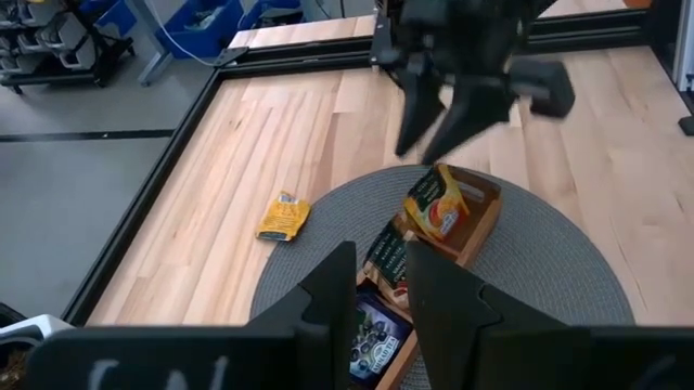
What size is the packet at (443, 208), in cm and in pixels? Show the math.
True span ≈ 5.9 cm
Opposite edges: (419, 181), (457, 224)
Span in pixels = √((457 − 419)² + (224 − 181)²) = 57 px
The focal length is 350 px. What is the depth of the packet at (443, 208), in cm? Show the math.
Depth = focal length × true span / span in pixels = 350 × 5.9 / 57 = 36.2 cm
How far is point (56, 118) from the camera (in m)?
2.486
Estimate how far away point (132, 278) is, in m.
0.452
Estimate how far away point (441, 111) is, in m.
0.346
